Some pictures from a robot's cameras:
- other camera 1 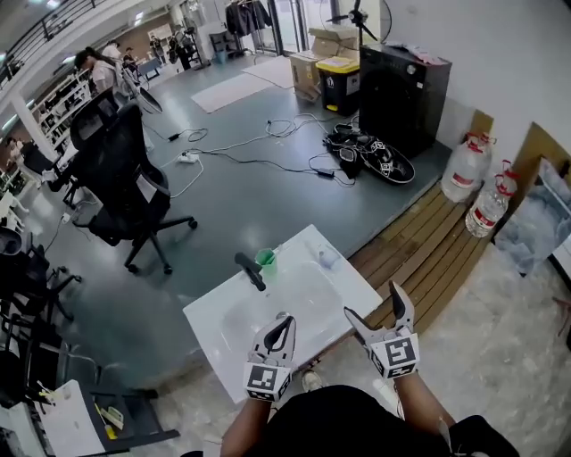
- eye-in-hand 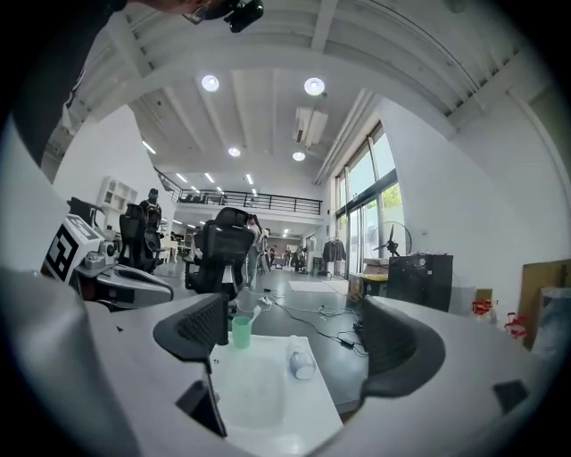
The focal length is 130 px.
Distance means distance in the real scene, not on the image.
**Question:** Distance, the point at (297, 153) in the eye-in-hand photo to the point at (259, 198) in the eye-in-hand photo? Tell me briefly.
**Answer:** It comes to 3.08 m.

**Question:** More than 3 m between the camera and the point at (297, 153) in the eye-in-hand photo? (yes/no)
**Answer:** Yes

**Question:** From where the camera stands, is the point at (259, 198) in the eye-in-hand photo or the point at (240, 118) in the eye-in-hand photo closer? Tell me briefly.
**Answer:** Looks like the point at (240, 118) in the eye-in-hand photo.

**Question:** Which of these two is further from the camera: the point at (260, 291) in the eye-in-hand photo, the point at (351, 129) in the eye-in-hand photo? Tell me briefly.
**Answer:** Probably the point at (351, 129) in the eye-in-hand photo.

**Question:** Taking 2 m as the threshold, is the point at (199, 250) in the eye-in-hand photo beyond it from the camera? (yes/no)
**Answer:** Yes

